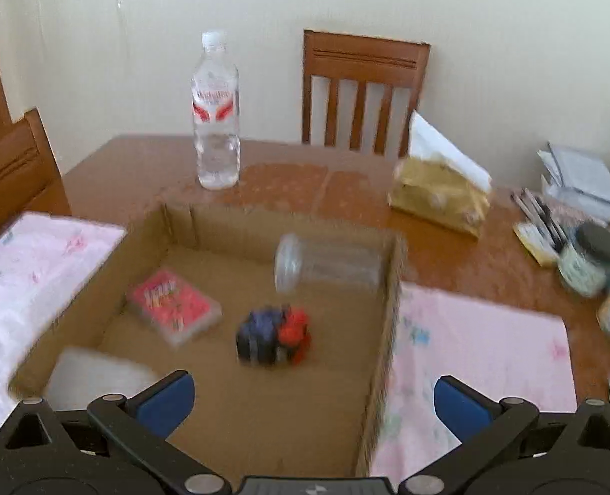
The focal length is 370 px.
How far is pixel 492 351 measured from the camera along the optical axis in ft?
1.036

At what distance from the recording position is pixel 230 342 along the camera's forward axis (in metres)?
0.305

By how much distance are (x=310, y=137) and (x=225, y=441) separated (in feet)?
3.733

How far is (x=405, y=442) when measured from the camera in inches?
9.84

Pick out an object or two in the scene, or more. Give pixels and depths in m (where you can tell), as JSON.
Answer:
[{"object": "pink-red card pack", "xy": [173, 309], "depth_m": 0.313}, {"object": "reddish-brown table", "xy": [328, 177], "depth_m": 0.553}, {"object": "dark-blue-and-red block", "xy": [273, 335], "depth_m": 0.274}, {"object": "brown cardboard box", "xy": [387, 325], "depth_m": 0.262}, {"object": "clear jar", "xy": [328, 265]}]

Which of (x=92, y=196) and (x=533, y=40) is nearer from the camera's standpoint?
(x=92, y=196)

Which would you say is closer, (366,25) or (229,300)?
(229,300)

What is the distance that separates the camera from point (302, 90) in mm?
1194

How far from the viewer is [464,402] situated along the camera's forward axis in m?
0.102

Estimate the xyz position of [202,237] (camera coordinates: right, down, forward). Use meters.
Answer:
(-0.109, -0.011, 0.388)

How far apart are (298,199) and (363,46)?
0.777 metres

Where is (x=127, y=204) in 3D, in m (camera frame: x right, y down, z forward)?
(-0.257, -0.067, 0.497)

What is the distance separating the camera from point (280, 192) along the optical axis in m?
0.515

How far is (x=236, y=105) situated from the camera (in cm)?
46.4

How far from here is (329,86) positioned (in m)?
1.117

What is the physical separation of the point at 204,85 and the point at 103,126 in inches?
52.39

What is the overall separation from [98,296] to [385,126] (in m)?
1.048
